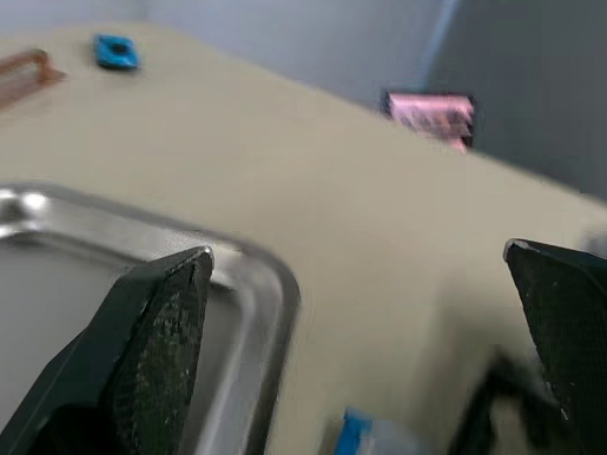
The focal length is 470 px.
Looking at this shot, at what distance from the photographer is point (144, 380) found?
6.6cm

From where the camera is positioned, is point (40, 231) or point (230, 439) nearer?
point (230, 439)

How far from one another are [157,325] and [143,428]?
14 millimetres

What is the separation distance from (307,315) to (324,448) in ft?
0.266

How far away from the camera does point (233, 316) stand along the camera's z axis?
0.256 metres

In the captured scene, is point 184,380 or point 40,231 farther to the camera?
point 40,231

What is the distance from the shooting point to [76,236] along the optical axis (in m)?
0.291

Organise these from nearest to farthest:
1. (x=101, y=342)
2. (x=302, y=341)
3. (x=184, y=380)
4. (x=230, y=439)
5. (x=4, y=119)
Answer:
(x=101, y=342), (x=184, y=380), (x=230, y=439), (x=302, y=341), (x=4, y=119)

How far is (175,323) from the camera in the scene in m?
0.081

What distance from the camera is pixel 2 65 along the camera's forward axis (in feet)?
1.376

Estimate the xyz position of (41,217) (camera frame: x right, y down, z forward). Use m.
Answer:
(-0.165, -0.006, 0.295)

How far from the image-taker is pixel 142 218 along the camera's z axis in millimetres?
299

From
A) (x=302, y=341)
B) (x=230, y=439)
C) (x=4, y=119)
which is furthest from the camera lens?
(x=4, y=119)

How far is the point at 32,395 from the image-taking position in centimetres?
6.0

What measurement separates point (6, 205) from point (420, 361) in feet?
0.863

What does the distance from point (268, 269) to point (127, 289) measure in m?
0.213

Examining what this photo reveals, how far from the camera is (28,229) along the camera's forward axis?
0.289 metres

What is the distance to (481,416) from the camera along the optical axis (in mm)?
216

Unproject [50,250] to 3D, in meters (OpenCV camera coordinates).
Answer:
(-0.150, 0.014, 0.278)

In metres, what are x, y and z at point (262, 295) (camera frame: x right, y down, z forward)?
(-0.024, 0.039, 0.274)

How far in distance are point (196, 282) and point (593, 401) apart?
7.4 centimetres

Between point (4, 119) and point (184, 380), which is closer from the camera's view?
point (184, 380)
